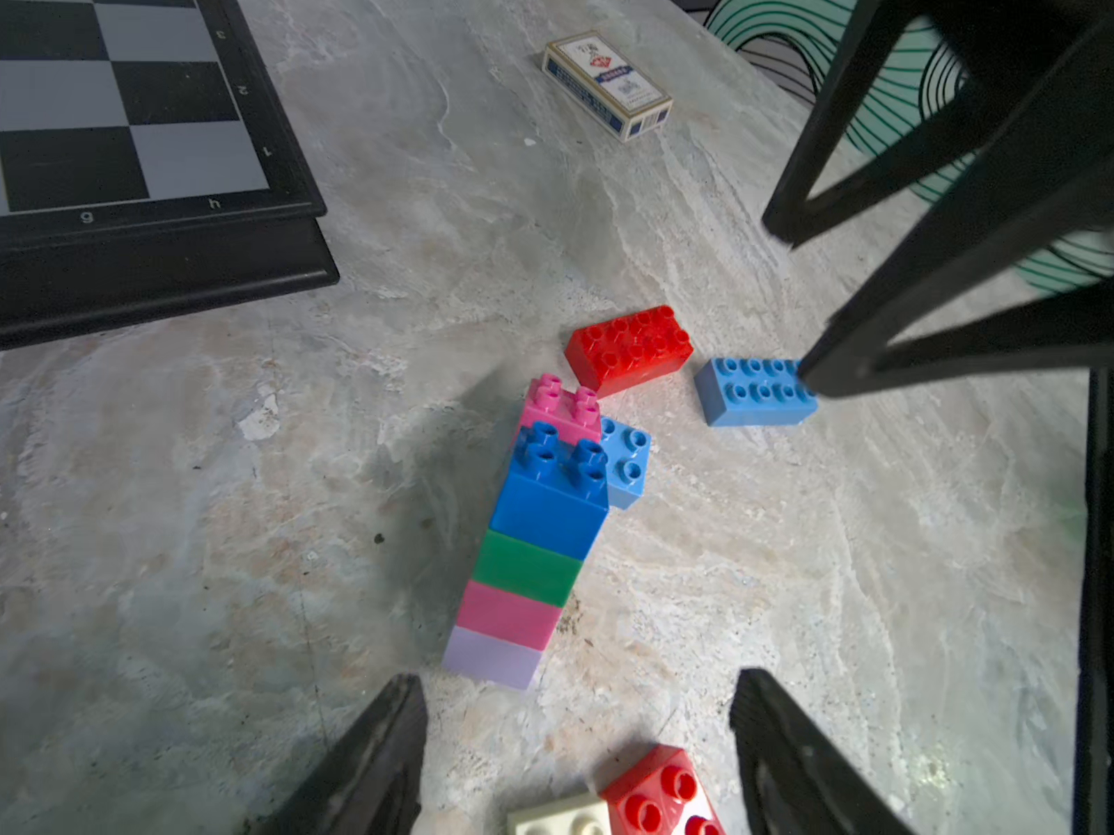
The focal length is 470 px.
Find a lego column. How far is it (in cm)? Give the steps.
Pixel: (532, 556)
Endpoints: (491, 519), (589, 550)
Span in pixels = sqrt((589 - 491)^2 + (550 - 519)^2) = 103 px
Real span: about 3.1 cm
Depth = focal length * real span / span in pixels = 470 * 3.1 / 103 = 14.1 cm
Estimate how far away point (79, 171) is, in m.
0.179
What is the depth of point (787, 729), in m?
0.075
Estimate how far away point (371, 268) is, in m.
0.246
